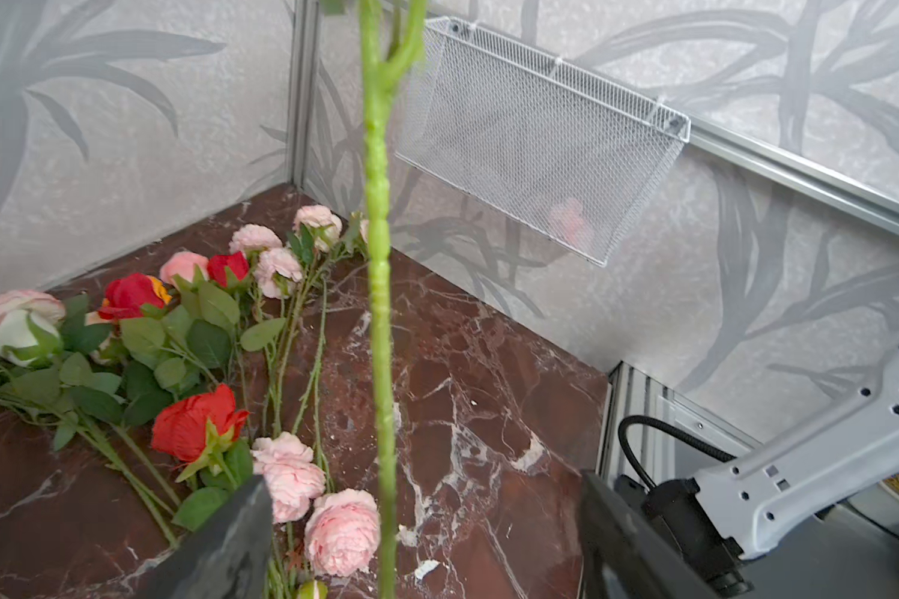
**I need to center on the pink bloom at 343,536. Shift left or right?**
Left

**I need to center on the red bloom at 179,426. Shift left or right?**
Left

**I need to center on the green stem at 119,428. Shift left or right?**
Left

**What's the forward offset of the green stem at 119,428 from the fingertips along the tool axis?**
Around 22.7 centimeters

